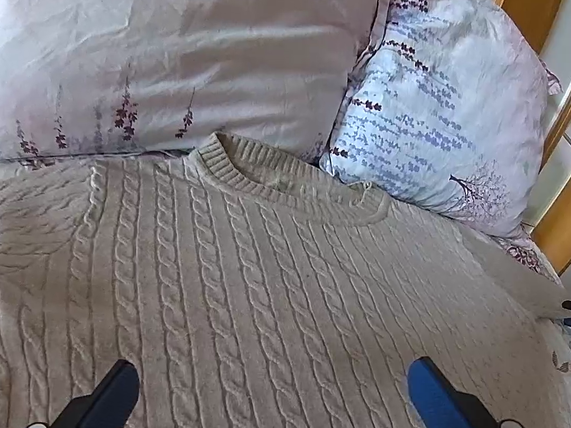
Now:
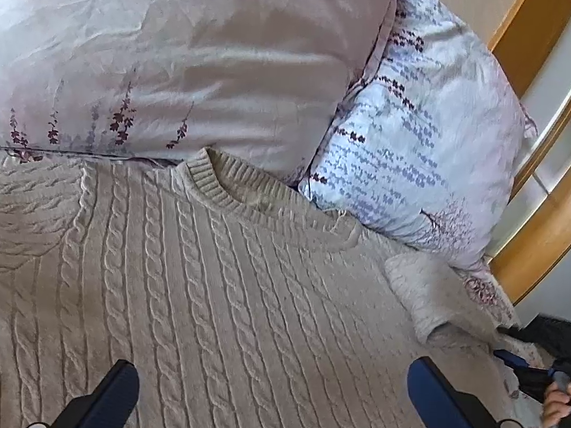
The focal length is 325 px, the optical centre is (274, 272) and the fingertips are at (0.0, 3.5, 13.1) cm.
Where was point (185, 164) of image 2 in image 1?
[196, 151]
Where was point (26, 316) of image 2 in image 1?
[33, 311]
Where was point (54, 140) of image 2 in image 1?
[62, 144]
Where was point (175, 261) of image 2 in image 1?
[188, 247]
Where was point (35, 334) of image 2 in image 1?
[42, 327]
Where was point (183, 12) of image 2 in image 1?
[168, 2]
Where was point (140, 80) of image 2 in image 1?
[136, 73]
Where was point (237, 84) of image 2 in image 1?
[236, 65]
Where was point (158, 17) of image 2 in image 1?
[144, 11]
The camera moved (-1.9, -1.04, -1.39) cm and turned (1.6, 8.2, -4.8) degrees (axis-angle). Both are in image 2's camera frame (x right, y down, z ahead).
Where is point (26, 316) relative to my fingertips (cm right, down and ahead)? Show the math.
Same point in image 1: (33, 311)
Lens distortion: large, but it has little effect on this depth
With the camera's turn undone = (33, 311) rotated by (-1.6, -8.2, 4.8) degrees = (-53, 301)
Parallax in x = -53 - 26 = -79 px
Pixels from centre = -53 - 274 = -327 px
Depth = (focal length * move right - pixels from centre * move ahead) / parallax = (325 * (-1.9) - (-327) * (-1.39)) / (-79) = (-617.5 - 454.53) / (-79) = -1072.03 / (-79) = 13.6 cm
Right of the camera ≈ -13.3 cm
Down from the camera ≈ 2.3 cm
Offset = (right, down, depth) - fingertips = (-13.3, 2.3, 13.6) - (0.0, 3.5, 13.1) = (-13.3, -1.2, 0.5) cm
If I closed now, would that point be between the fingertips? no
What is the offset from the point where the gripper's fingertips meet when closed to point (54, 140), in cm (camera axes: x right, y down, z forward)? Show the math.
Same point in image 1: (62, 144)
Lens distortion: too large to triangulate
Depth by eye ≈ 22.5 cm
Right of the camera ≈ -19.8 cm
Down from the camera ≈ -11.9 cm
Offset = (right, down, depth) - fingertips = (-19.8, -11.9, 22.5) - (0.0, 3.5, 13.1) = (-19.8, -15.4, 9.4) cm
If I closed now, would that point be between the fingertips? no
